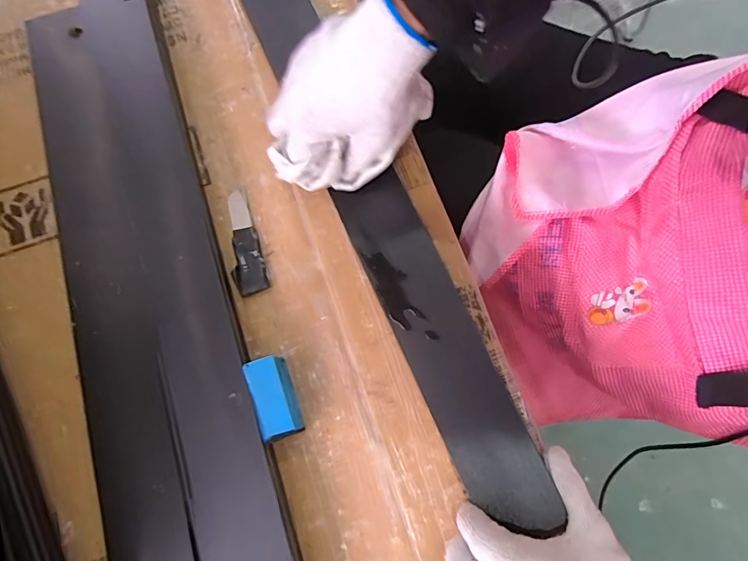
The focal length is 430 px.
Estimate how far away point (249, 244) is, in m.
0.371
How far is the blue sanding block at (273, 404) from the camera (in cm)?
33.1
